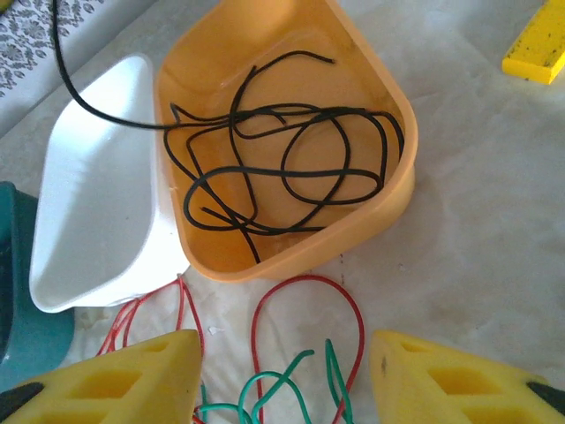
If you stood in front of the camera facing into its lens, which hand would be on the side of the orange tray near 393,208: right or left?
Left
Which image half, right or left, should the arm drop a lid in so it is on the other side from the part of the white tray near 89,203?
Right
